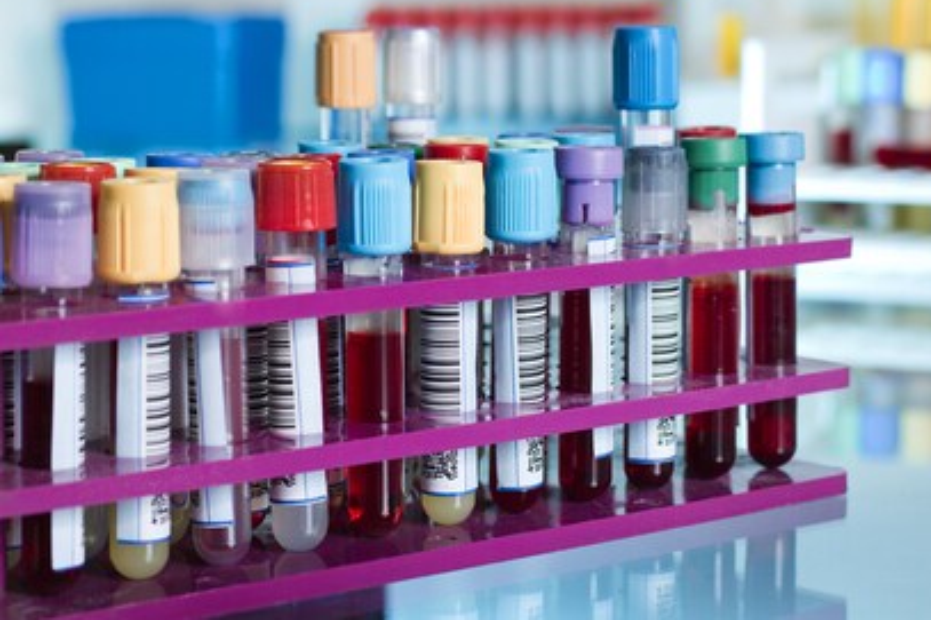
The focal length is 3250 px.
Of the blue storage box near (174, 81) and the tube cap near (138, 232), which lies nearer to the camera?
The tube cap, it seems.

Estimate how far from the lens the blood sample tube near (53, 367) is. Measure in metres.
Somewhere near 0.668 metres.

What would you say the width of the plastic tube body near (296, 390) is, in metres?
Close to 0.011 metres.

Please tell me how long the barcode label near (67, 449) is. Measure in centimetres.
I make the barcode label near (67, 449) about 4.6 centimetres.

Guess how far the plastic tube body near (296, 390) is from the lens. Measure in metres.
That's 0.700 metres.

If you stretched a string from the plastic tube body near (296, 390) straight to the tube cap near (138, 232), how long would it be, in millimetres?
Looks like 54 millimetres.

